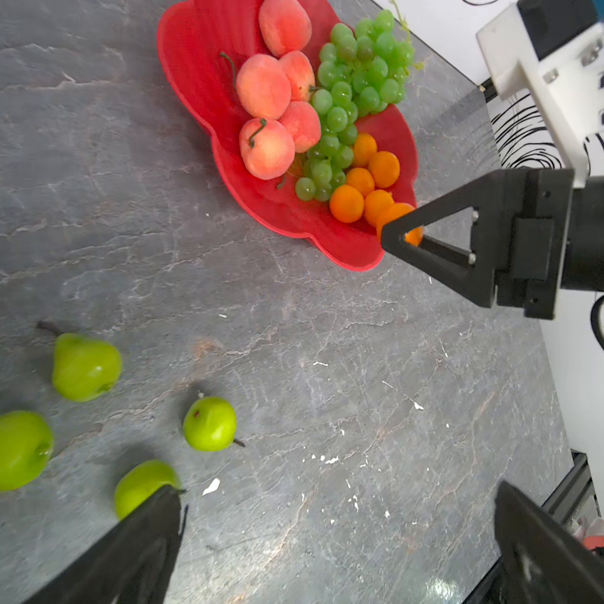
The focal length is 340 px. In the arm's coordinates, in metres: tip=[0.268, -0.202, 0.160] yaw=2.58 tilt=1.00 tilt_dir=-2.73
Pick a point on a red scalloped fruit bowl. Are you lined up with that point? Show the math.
Red scalloped fruit bowl: at (203, 28)
Going straight down, the gripper lands at: (172, 456)
Offset right in the picture ≈ -0.026 m (as if seen from straight overhead; perspective puts the point's pixel right of the landing spot)
Offset up in the picture ≈ 0.271 m
Picture right, in the arm's axes = (cos(yaw), sin(yaw)) = (cos(2.58), sin(2.58)) = (-0.846, 0.533)
Picture up, in the arm's axes = (-sin(yaw), cos(yaw)) = (-0.533, -0.846)
Move = offset right × picture right + offset up × picture up = -0.026 × (-0.846, 0.533) + 0.271 × (-0.533, -0.846) = (-0.122, -0.243) m
New position = tip + move = (0.268, -0.202) + (-0.122, -0.243) = (0.146, -0.445) m
Length of the move = √((-0.122)² + (-0.243)²) = 0.272 m
Lined up (within 0.02 m)? 0.272 ≥ 0.02, so no
